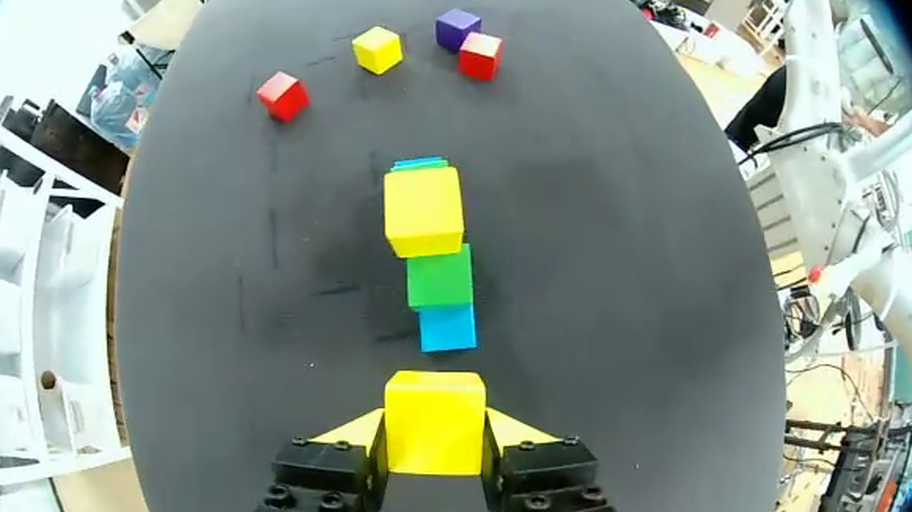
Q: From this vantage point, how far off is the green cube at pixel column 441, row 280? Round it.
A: 16 centimeters
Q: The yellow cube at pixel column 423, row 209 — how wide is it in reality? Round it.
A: 3 centimeters
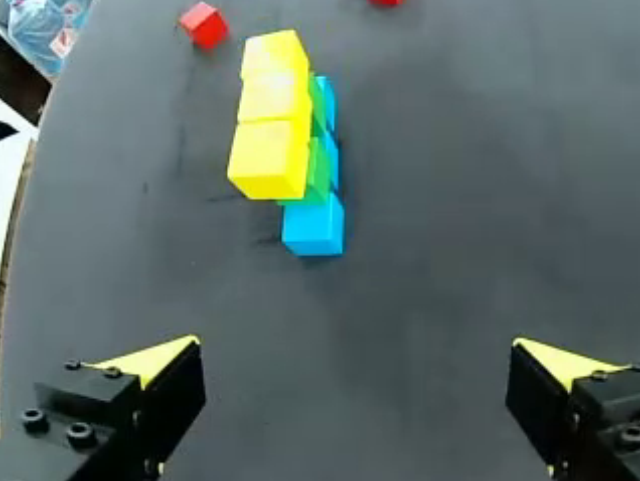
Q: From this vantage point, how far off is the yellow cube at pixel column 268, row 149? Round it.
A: 20 centimeters
